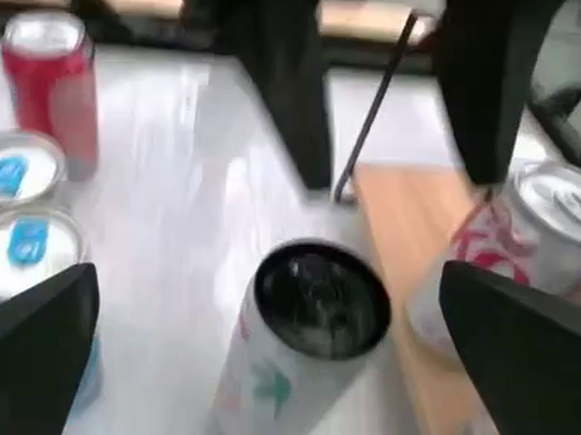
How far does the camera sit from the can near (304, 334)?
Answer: 18 centimeters
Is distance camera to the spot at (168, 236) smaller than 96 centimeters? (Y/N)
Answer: Y
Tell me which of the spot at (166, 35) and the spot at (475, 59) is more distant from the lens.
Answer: the spot at (166, 35)
